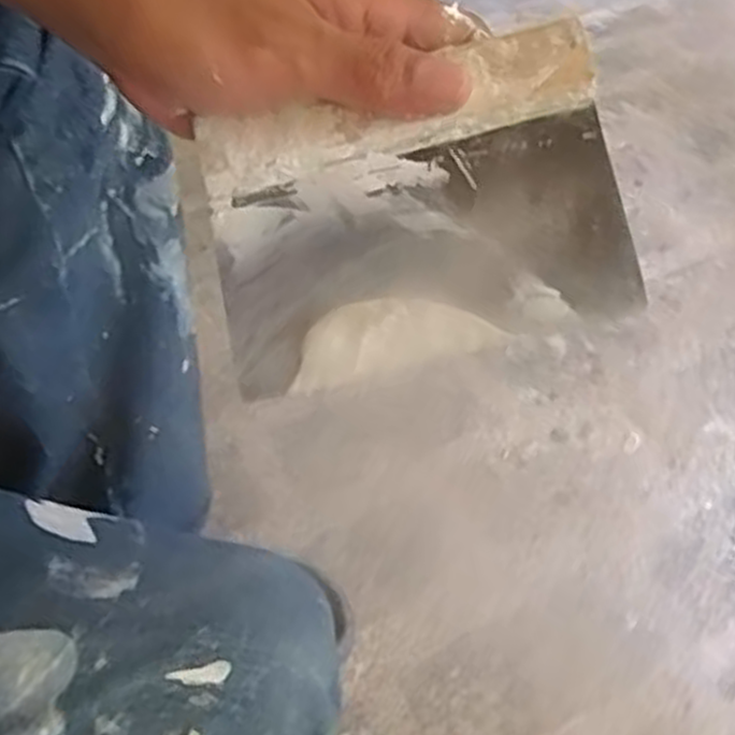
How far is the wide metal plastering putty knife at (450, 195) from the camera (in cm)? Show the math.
Edges: (216, 261), (610, 161)
True size across the line of sight ≈ 14.5 cm
Size in pixels = √((610 - 216)² + (261 - 161)²) = 406 px
Focal length ≈ 850 px
Depth = focal length · true size / size in pixels = 850 · 14.5 / 406 = 30.4 cm
